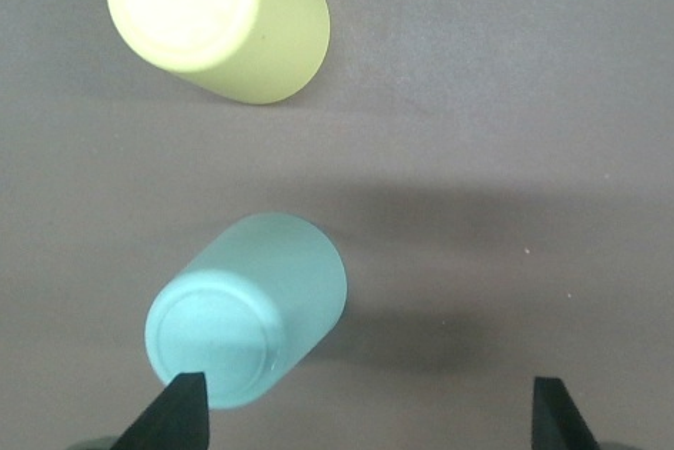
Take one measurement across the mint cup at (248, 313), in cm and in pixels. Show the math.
Actual size ≈ 6.0 cm
Edges: (193, 258), (297, 362)
Size in the image = sqrt((297 - 193)^2 + (362 - 258)^2) = 147 px
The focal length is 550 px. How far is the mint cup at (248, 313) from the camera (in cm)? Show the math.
Depth = focal length * actual size / size in the image = 550 * 6.0 / 147 = 22.4 cm
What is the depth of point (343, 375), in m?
0.296
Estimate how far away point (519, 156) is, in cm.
27.7
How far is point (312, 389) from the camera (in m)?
0.297
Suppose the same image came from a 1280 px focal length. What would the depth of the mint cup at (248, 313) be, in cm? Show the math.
Depth = focal length * actual size / size in the image = 1280 * 6.0 / 147 = 52.2 cm
